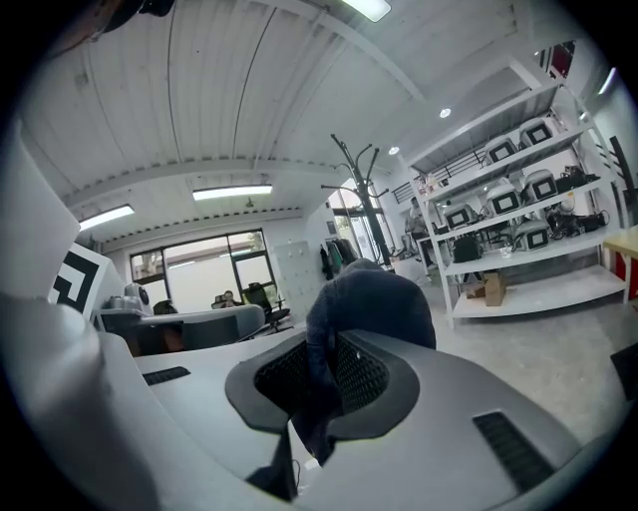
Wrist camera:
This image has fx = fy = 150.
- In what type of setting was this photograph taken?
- The photograph was taken indoors, in what appears to be an office or workshop.
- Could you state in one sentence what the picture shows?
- The picture shows a person in dark clothing bending forward in a bright workspace with white shelving on the right and windows in the background.
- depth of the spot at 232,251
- 3.43 metres
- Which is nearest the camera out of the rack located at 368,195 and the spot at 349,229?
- the rack located at 368,195
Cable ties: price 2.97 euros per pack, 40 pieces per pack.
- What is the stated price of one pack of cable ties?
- The stated price is 2.97 euros per pack.
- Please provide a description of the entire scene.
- A wide-angle view shows a bright room with a white ribbed ceiling, where a person in dark clothing is bending over behind a light-coloured surface in the foreground. To the right, white shelves hold several similar devices and a cardboard box, and a dark stand with branching arms rises behind the person. Large windows and office furniture are visible in the background on the left.
